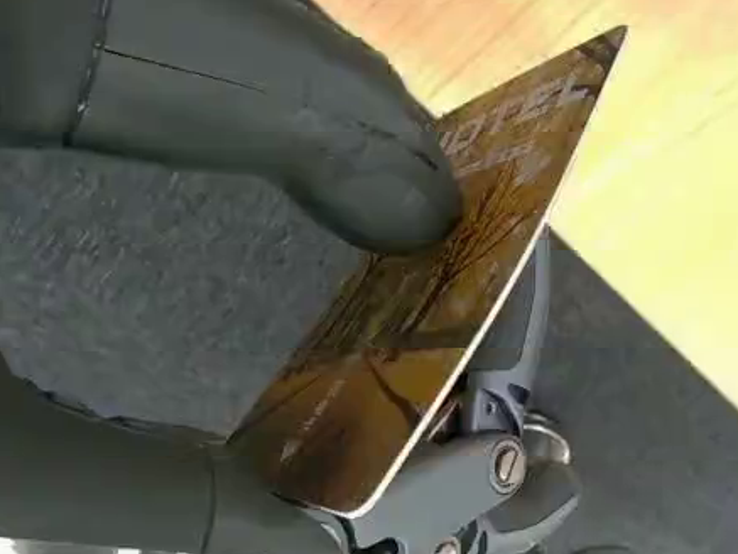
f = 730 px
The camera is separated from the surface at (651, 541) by 1.93m.
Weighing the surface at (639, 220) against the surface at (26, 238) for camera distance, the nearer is the surface at (639, 220).
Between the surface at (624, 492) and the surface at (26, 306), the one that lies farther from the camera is the surface at (624, 492).
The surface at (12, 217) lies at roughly 1.15m from the camera.
